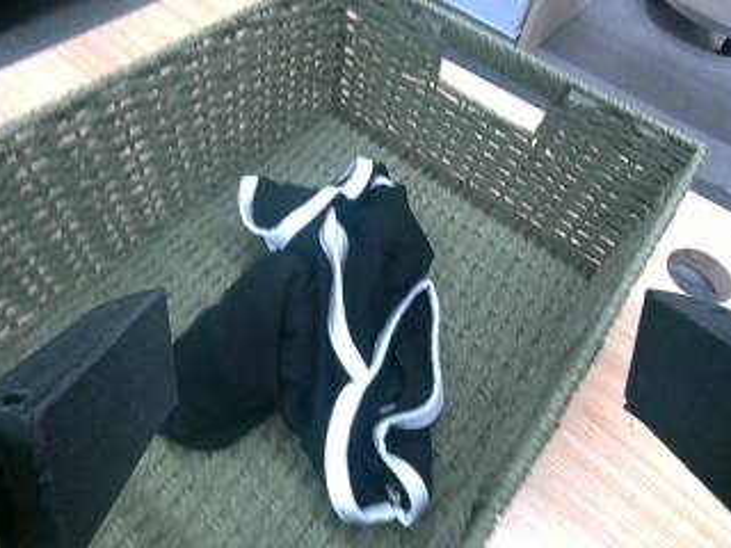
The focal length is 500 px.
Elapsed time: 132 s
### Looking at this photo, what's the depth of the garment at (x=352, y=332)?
26.0 centimetres

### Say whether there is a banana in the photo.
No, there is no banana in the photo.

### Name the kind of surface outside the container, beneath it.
a light wooden tabletop

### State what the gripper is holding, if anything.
nothing

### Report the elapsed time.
132 s

